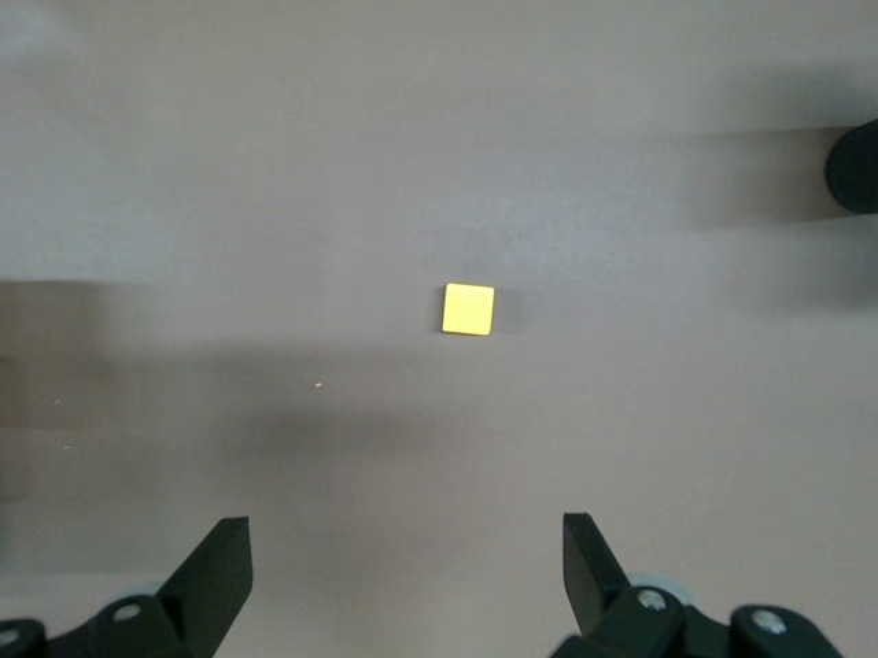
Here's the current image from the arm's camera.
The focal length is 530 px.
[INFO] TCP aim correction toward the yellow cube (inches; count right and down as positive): +1.6, -1.2
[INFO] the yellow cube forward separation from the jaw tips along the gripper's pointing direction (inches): 15.6
